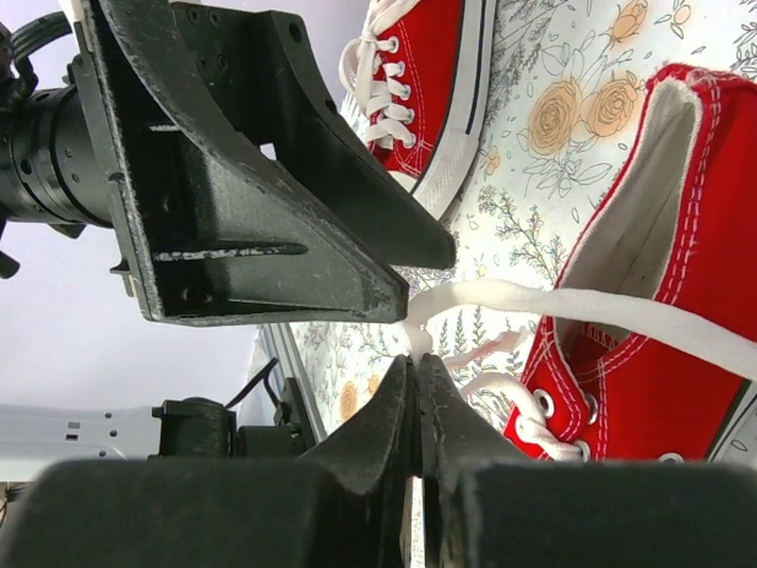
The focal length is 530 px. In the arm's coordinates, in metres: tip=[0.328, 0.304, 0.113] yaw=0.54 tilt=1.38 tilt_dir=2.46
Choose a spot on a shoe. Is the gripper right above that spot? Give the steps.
Shoe: pixel (414, 61)
Going straight down, the gripper lands at: (543, 376)
Error right in the picture ≈ -0.108 m
Error up in the picture ≈ 0.214 m
Picture right, in the arm's axes = (cos(yaw), sin(yaw)) = (cos(0.54), sin(0.54)) = (0.858, 0.514)
Picture up, in the arm's axes = (-sin(yaw), cos(yaw)) = (-0.514, 0.858)
Move = error right × picture right + error up × picture up = -0.108 × (0.858, 0.514) + 0.214 × (-0.514, 0.858) = (-0.203, 0.128) m
Goal = tip + move = (0.328, 0.304) + (-0.203, 0.128) = (0.125, 0.432) m
Distance to move = √((-0.203)² + 0.128²) = 0.240 m
Lined up (within 0.02 m)? 0.240 ≥ 0.02, so no
